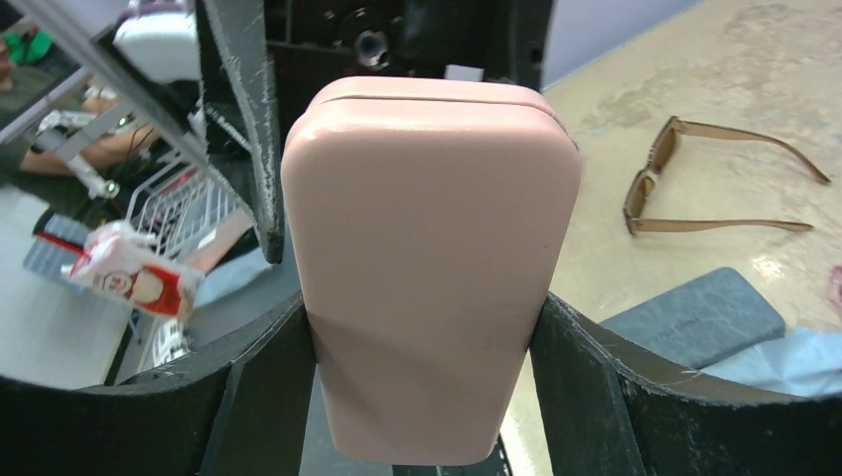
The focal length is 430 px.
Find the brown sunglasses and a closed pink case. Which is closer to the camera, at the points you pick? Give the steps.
Brown sunglasses: pixel (650, 188), depth ~ 46.5 cm
Closed pink case: pixel (427, 258), depth ~ 10.7 cm
Depths: 10.7 < 46.5
Closer: closed pink case
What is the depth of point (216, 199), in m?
1.061
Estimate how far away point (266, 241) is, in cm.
12.7
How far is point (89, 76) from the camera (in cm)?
87.3
